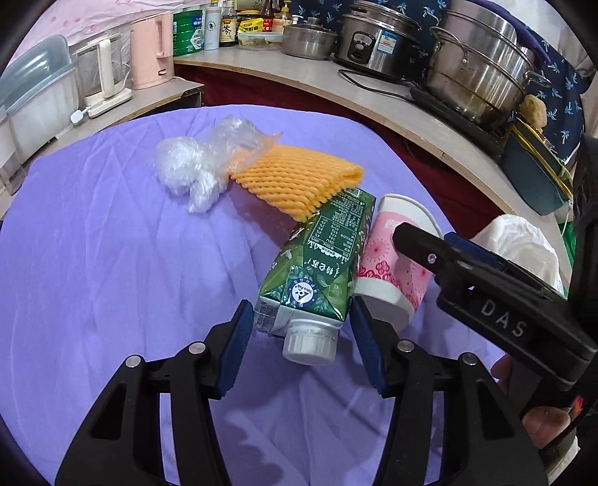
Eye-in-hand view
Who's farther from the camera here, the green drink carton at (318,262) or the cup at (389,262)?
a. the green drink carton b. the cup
b. the cup
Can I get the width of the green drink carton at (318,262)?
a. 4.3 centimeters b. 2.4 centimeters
a. 4.3 centimeters
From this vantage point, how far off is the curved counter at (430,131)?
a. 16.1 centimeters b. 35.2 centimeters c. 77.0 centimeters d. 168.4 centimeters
b. 35.2 centimeters
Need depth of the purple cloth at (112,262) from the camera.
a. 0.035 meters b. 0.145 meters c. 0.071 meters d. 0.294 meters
b. 0.145 meters
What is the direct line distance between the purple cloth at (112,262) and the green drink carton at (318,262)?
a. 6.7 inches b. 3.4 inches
a. 6.7 inches
